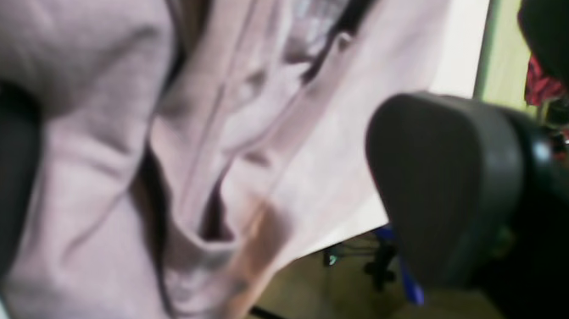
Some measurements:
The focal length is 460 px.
How far away does the spot at x=432, y=260 sit from the point where this was shot in centimeters? Digits only.
7.9
The spot at x=534, y=135 is how far from the camera in centimeters? Digits only.
7.2
For this photo, is the spot at x=421, y=223 or the spot at x=109, y=135 closer to the camera?
spot at x=421, y=223
Compute the depth of the spot at x=400, y=186 in camera coordinates. (Unit: centimeters) Digits only.
8.7
